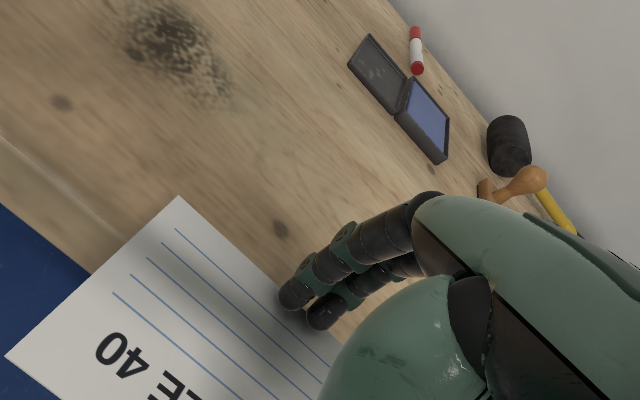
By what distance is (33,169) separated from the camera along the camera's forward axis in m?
0.17

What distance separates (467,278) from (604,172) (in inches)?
33.51

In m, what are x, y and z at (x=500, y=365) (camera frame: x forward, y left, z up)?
(0.064, -0.026, -0.024)

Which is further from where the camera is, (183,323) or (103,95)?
(103,95)

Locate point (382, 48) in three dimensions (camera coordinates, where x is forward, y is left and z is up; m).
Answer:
(0.528, -0.074, 0.179)

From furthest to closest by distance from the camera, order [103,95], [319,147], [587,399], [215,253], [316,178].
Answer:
[319,147], [316,178], [103,95], [215,253], [587,399]

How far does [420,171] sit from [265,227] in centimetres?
24.1

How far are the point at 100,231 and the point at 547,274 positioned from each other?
0.549 ft

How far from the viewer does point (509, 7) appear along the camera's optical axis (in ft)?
2.24

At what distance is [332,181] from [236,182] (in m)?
0.09

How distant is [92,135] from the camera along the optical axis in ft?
0.63

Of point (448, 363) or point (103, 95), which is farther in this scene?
point (103, 95)

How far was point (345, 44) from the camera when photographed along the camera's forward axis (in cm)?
47.1

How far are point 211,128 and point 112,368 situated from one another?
157 millimetres

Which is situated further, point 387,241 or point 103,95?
point 103,95

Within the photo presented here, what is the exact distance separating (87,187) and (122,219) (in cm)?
1.8

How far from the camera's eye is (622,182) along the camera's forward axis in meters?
0.79

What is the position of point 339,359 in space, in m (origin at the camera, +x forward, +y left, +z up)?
(0.085, -0.004, -0.030)

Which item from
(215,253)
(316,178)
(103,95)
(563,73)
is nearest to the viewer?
(215,253)

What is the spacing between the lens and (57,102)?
0.621 ft

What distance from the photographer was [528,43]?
2.308ft

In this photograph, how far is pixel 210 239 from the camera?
16.6 centimetres

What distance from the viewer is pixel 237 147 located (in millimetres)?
259
